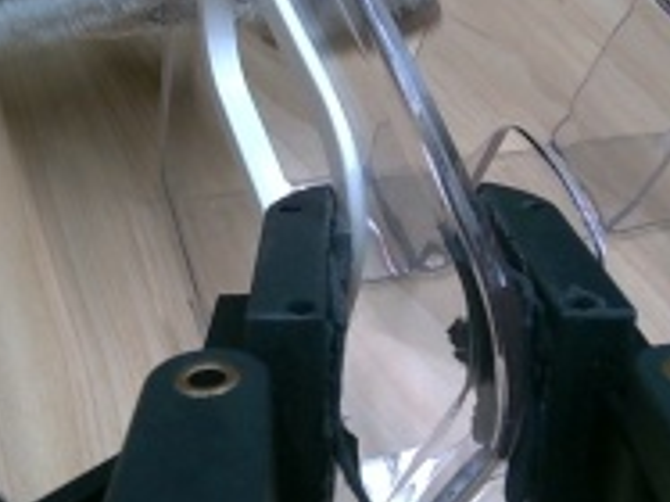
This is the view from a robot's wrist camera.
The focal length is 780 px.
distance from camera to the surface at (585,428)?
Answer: 7.5cm
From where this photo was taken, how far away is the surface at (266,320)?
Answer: 7.4cm
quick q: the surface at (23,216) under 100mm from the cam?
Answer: No
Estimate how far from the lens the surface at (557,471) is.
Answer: 7.7cm
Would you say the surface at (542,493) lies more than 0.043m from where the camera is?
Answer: Yes
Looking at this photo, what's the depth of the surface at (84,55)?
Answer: 29.4cm
